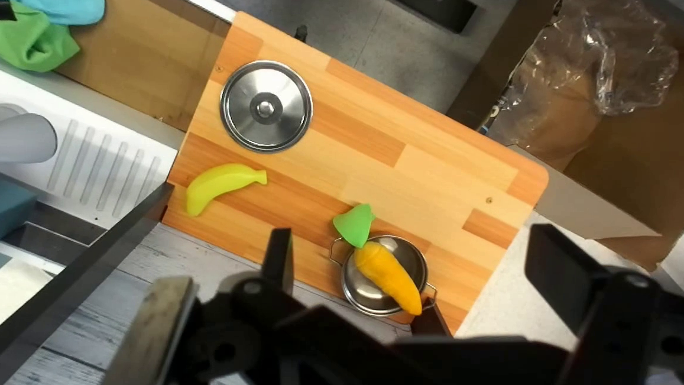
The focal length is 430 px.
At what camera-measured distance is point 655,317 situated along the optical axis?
9.4 centimetres

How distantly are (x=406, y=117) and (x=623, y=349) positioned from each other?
42.5 centimetres

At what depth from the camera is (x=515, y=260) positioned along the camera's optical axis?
126.5 centimetres

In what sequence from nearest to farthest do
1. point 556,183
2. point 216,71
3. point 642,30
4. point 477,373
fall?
point 477,373 < point 216,71 < point 556,183 < point 642,30

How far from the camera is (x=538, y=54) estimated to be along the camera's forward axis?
41.29 inches

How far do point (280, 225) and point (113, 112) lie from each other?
23.4 centimetres

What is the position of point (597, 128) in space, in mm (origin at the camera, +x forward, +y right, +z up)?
(1124, 657, 166)

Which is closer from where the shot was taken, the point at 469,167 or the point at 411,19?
the point at 469,167

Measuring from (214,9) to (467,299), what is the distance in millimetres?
458

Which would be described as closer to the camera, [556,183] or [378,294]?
[378,294]

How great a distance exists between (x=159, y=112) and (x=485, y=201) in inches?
16.97

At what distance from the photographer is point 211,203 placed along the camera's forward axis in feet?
1.615

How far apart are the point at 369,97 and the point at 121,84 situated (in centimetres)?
32.2

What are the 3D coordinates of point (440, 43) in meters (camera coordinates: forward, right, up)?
(1.080, 0.243, 0.370)

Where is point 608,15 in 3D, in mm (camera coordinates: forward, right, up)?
(977, 594, 396)

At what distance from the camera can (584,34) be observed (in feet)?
3.365

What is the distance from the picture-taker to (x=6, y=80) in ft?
1.464

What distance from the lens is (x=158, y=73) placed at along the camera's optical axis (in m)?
0.553

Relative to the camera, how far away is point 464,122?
0.882 metres

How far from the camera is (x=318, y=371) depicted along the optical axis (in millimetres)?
84

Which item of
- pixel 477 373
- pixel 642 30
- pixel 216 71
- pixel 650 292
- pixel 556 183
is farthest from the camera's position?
pixel 642 30

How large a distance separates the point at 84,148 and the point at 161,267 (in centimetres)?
17.4

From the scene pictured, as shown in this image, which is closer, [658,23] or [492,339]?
[492,339]
